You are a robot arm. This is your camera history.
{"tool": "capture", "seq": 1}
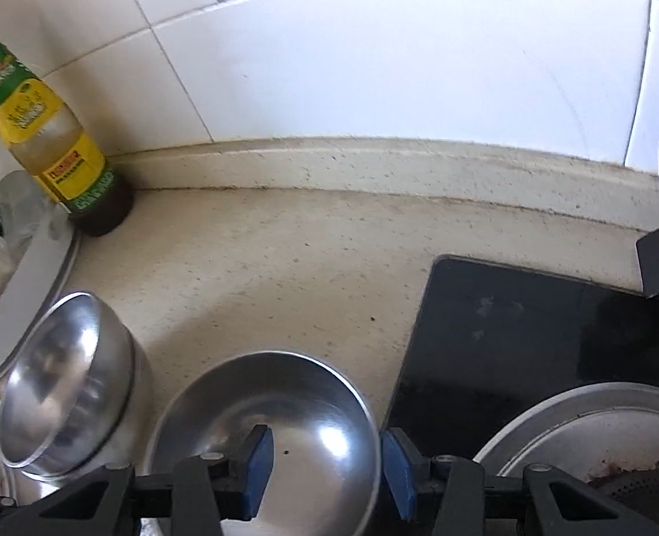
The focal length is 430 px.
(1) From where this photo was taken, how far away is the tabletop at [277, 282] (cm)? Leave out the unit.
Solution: 30.1
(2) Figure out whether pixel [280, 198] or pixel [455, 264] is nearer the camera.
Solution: pixel [455, 264]
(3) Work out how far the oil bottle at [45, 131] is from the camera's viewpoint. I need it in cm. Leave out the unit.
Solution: 30.6
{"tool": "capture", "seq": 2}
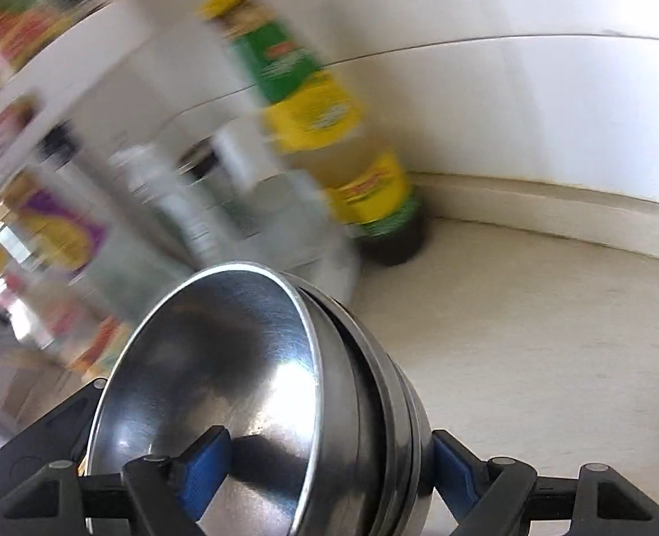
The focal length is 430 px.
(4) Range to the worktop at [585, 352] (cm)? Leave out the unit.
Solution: 25.3
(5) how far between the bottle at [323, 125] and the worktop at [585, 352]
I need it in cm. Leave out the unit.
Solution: 23.7
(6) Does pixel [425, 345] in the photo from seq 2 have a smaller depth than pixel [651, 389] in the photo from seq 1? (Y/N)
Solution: N
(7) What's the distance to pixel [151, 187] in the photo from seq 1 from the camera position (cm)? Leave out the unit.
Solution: 41.9
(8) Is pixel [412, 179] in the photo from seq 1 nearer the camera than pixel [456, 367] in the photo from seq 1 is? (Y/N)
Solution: N
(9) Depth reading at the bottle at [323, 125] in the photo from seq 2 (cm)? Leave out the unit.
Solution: 29.3
